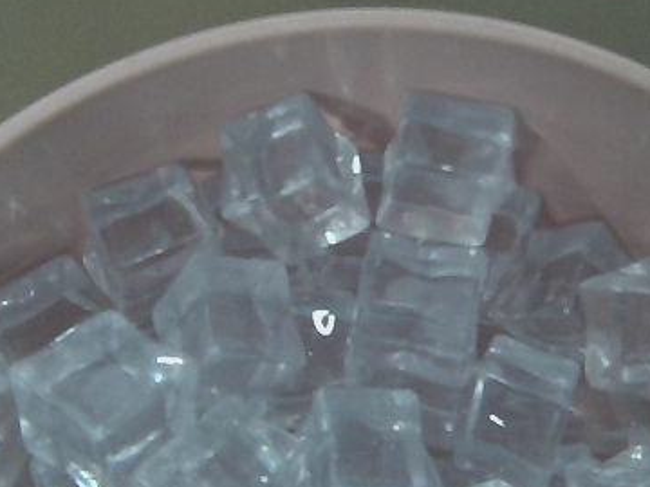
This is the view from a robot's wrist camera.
How long would a straight line from the ice at (371,392) to point (141,266) be in centimeters?
~5.2 cm
From the camera, how far is the ice at (371,392) in centimeters?
~16.9 cm
Check whether the distance from the camera to point (18,204) is below 7 cm. (yes/no)
No
Point (293,82) is it farther from camera than point (584,403)? (yes/no)
No
Depth to point (271,412), please. Use centimeters.
~16.9 cm
Tell me the distance from the camera to point (98,183). Use centimeters.
~16.3 cm
What distance separates point (141,266) from the camera in centimeters?
~16.8 cm
Please report the distance between the lens and point (605,219). Use centimeters.
~17.7 cm
